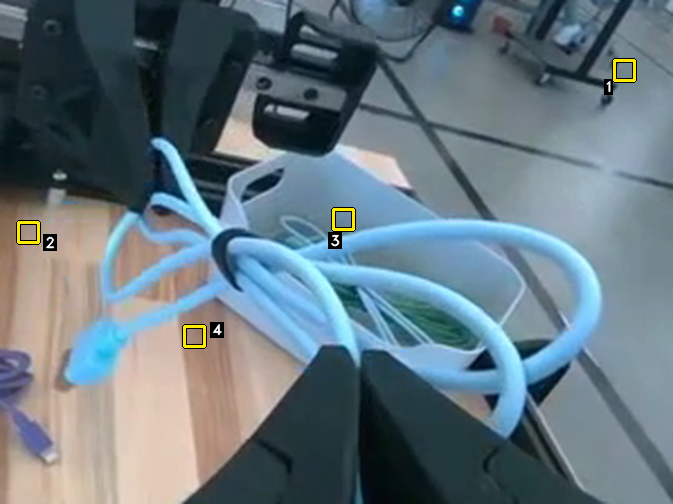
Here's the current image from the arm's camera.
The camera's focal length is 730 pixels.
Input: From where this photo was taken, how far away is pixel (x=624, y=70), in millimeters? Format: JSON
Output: {"answer_mm": 5815}
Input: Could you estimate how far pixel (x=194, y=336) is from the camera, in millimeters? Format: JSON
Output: {"answer_mm": 471}
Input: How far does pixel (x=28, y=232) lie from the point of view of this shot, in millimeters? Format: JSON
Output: {"answer_mm": 484}
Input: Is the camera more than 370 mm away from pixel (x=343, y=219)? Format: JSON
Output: {"answer": true}
